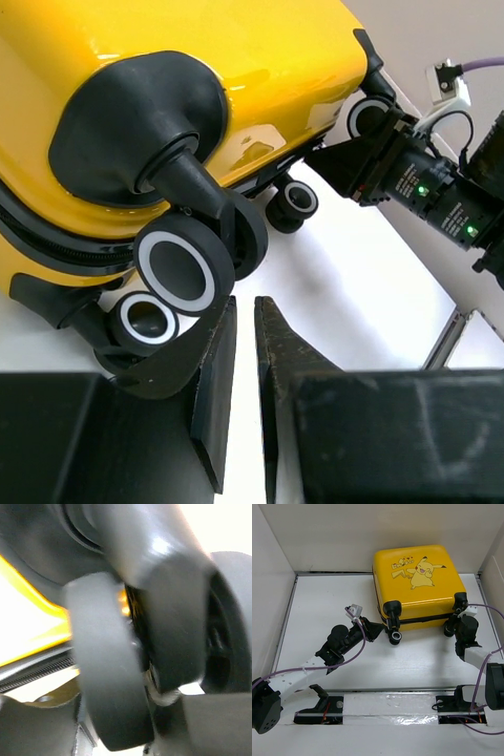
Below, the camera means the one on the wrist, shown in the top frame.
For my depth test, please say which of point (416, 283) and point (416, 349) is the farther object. Point (416, 283)
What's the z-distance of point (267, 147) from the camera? 0.313 m
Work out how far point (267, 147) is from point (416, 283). 0.462 m
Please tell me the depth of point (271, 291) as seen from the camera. 0.464 m
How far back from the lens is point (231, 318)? 0.131 m
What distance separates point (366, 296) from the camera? 0.568 m
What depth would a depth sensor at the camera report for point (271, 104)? 0.259 m
